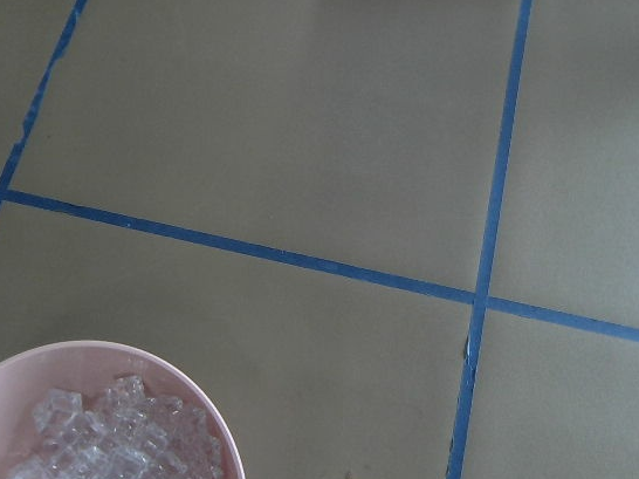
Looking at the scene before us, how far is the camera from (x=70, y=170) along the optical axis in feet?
1.500

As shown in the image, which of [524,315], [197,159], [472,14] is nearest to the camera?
[524,315]

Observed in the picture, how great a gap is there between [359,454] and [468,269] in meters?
0.165

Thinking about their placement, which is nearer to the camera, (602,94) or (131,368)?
(131,368)

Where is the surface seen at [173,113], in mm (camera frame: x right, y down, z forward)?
(-127, -110, 471)

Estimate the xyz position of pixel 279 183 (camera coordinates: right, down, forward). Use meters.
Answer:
(-0.034, -0.047, 0.454)

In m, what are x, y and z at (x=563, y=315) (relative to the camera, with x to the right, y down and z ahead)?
(0.192, 0.060, 0.425)

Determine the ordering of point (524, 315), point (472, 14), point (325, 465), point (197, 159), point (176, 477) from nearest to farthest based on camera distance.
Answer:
1. point (176, 477)
2. point (325, 465)
3. point (524, 315)
4. point (197, 159)
5. point (472, 14)

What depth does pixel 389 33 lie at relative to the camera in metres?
0.491

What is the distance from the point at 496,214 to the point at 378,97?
0.144 m

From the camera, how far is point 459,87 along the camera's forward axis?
1.565 ft

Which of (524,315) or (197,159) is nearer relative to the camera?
(524,315)

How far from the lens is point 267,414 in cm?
40.7

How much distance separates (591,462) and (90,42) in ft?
1.770

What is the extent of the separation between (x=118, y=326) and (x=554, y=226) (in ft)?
1.176

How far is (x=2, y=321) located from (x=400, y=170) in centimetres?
34.0

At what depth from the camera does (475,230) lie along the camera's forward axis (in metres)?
0.443

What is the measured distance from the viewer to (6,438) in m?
0.369

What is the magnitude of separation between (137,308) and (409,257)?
219 mm

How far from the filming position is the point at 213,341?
421 millimetres

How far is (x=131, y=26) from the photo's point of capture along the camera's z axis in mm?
493

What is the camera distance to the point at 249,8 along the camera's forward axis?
498mm

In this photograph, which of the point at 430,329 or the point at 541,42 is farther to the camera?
the point at 541,42
